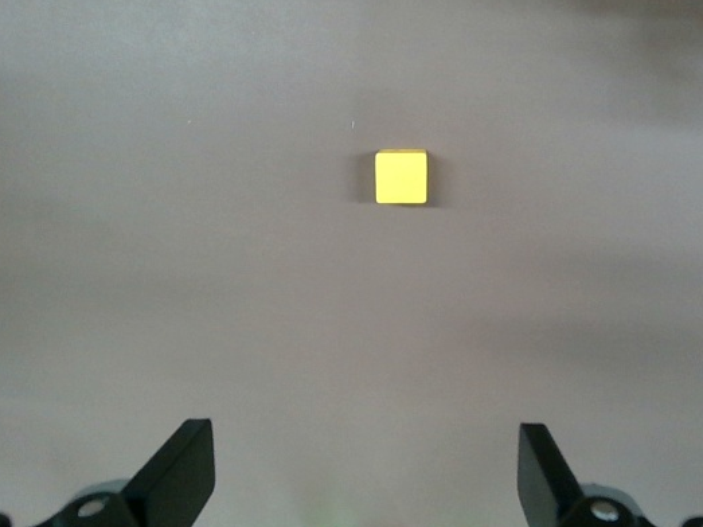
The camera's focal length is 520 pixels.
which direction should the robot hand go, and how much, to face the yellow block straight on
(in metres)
Move 0.009 metres to the right and 0.093 metres up.
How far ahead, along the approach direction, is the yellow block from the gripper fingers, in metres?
Close to 0.337 metres.
